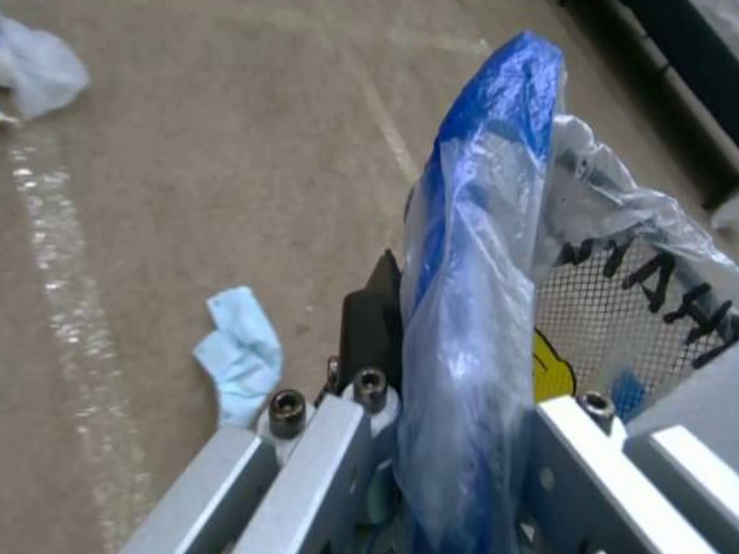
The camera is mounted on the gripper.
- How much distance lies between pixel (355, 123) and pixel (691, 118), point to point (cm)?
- 241.7 cm.
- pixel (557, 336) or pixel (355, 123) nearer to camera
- Pixel (557, 336).
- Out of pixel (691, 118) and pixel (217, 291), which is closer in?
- Pixel (217, 291).
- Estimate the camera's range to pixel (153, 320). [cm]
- 42.8 cm.
